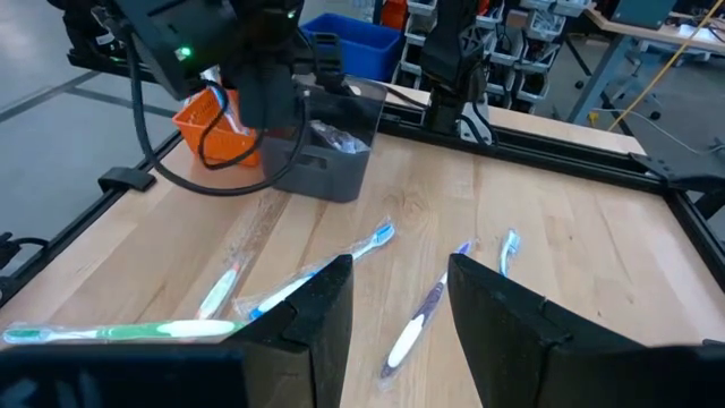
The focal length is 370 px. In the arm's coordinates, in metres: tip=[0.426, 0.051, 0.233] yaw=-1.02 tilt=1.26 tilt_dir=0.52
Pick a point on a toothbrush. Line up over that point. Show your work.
Toothbrush: at (383, 234)
Where the gripper would land: below the picture
Gap right in the picture ≈ 0.032 m
Gap up in the picture ≈ 0.234 m
Picture right, in the arm's axes = (cos(yaw), sin(yaw)) = (cos(-1.02), sin(-1.02)) = (0.523, -0.852)
Picture up, in the arm's axes = (-sin(yaw), cos(yaw)) = (0.852, 0.523)
Move = gap right · picture right + gap up · picture up = 0.032 · (0.523, -0.852) + 0.234 · (0.852, 0.523) = (0.216, 0.095) m
Target = tip + move = (0.426, 0.051) + (0.216, 0.095) = (0.642, 0.146) m
Length of the move = √(0.216² + 0.095²) = 0.236 m
Lined up before moving (within 0.02 m)? 0.236 ≥ 0.02, so no
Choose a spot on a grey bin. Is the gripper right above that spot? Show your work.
Grey bin: at (325, 176)
Where the gripper would land: below the picture
Gap right in the picture ≈ -0.040 m
Gap up in the picture ≈ 0.287 m
Picture right, in the arm's axes = (cos(yaw), sin(yaw)) = (cos(-1.02), sin(-1.02)) = (0.523, -0.852)
Picture up, in the arm's axes = (-sin(yaw), cos(yaw)) = (0.852, 0.523)
Move = gap right · picture right + gap up · picture up = -0.040 · (0.523, -0.852) + 0.287 · (0.852, 0.523) = (0.224, 0.184) m
Target = tip + move = (0.426, 0.051) + (0.224, 0.184) = (0.650, 0.235) m
Length of the move = √(0.224² + 0.184²) = 0.290 m
Lined up (within 0.02 m)? 0.290 ≥ 0.02, so no
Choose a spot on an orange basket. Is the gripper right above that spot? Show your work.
Orange basket: at (228, 143)
Where the gripper would land: below the picture
Gap right in the picture ≈ -0.169 m
Gap up in the picture ≈ 0.337 m
Picture right, in the arm's axes = (cos(yaw), sin(yaw)) = (cos(-1.02), sin(-1.02)) = (0.523, -0.852)
Picture up, in the arm's axes = (-sin(yaw), cos(yaw)) = (0.852, 0.523)
Move = gap right · picture right + gap up · picture up = -0.169 · (0.523, -0.852) + 0.337 · (0.852, 0.523) = (0.199, 0.320) m
Target = tip + move = (0.426, 0.051) + (0.199, 0.320) = (0.625, 0.371) m
Length of the move = √(0.199² + 0.320²) = 0.377 m
Lined up (within 0.02 m)? 0.377 ≥ 0.02, so no
